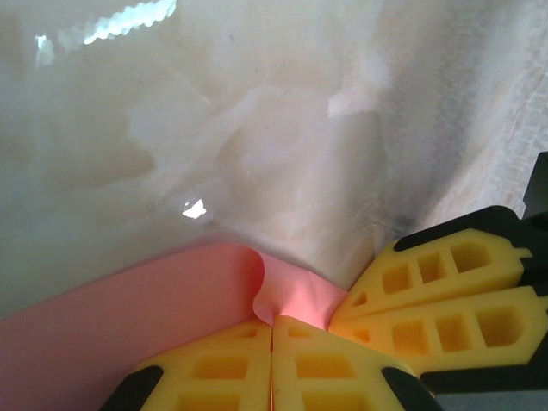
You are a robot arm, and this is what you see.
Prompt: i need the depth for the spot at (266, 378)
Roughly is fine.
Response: 6 cm

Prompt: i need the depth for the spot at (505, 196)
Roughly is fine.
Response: 28 cm

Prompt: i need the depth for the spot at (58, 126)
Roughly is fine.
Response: 4 cm

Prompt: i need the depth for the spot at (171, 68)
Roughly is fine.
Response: 5 cm

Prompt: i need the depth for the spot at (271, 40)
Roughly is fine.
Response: 6 cm

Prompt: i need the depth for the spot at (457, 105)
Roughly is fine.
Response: 13 cm

